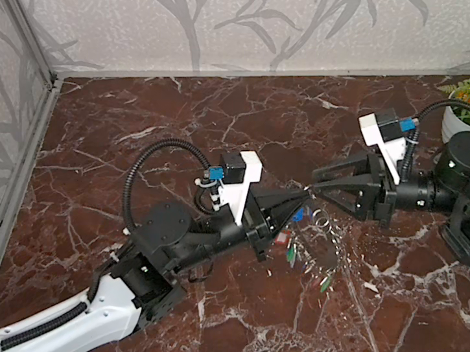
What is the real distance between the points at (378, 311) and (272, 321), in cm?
19.2
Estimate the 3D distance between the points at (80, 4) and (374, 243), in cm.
84.3
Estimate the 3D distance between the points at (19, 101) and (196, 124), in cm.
43.4
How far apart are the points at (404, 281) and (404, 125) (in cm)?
43.9
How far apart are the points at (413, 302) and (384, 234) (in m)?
0.14
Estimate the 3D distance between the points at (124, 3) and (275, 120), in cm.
45.0
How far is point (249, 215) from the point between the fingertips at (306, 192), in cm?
9.5
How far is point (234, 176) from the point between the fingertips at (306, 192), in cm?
12.7
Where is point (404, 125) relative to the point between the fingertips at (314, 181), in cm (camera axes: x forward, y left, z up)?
-6.5, -10.3, 7.9
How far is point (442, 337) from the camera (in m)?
0.83
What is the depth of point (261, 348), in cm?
82.2
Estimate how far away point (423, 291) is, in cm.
88.3
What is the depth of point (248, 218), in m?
0.61
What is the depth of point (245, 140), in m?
1.11
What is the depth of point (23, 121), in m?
1.18
